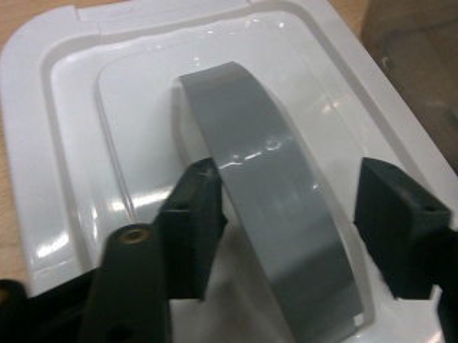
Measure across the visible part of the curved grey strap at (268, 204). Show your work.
True span ≈ 2.6 cm
Edges: (239, 218), (315, 184)
Apparent span = √((315 - 239)² + (218 - 184)²) = 83 px
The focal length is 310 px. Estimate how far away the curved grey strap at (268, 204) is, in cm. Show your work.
Depth = focal length × true span / apparent span = 310 × 2.6 / 83 = 9.7 cm
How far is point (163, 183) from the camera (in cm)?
13.3
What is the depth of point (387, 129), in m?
0.16
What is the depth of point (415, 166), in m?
0.15
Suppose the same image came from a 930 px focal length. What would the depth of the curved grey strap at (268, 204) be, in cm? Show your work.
Depth = focal length × true span / apparent span = 930 × 2.6 / 83 = 29.1 cm
